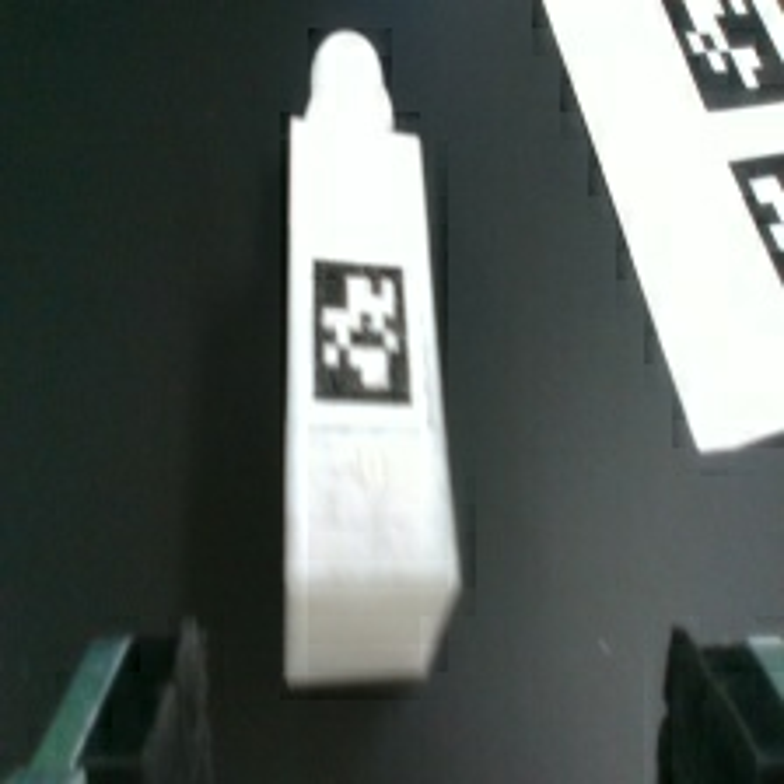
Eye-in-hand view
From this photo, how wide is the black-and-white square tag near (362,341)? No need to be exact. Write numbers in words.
two centimetres
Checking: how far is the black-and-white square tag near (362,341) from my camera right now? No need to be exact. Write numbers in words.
eleven centimetres
